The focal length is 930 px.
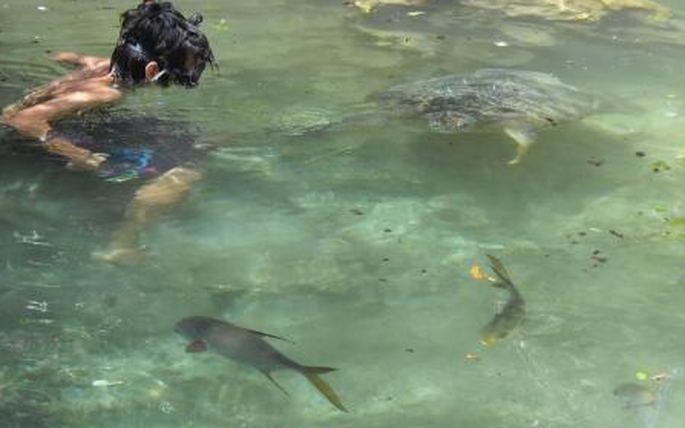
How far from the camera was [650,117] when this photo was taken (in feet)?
24.1

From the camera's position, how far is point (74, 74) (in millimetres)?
6155

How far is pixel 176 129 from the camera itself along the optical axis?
6.29m

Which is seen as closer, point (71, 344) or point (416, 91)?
point (71, 344)

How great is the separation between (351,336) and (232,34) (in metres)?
5.39

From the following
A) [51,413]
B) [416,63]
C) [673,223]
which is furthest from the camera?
[416,63]

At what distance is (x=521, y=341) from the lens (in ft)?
14.3

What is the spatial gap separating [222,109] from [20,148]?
160 centimetres

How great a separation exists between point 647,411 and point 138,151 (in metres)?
3.44

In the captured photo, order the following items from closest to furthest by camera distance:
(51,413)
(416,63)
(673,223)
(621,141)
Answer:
(51,413), (673,223), (621,141), (416,63)

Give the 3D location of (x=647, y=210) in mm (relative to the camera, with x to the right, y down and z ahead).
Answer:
(1873, -18, 5757)

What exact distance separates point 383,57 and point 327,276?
13.4 feet

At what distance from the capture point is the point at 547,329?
4.46m

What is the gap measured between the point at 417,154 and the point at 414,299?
2.02 m

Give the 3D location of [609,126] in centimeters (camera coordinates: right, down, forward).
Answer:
(202, -66, 712)

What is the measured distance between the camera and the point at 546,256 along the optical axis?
5.16 m

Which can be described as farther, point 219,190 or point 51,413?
point 219,190

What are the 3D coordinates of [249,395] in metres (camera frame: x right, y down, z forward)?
(-0.39, 0.76, 3.91)

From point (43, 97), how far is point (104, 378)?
8.37 feet

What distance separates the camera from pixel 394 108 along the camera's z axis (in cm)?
708

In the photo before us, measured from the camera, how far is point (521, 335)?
4399 millimetres

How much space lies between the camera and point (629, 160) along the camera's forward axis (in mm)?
6527

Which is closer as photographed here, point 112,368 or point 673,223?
point 112,368
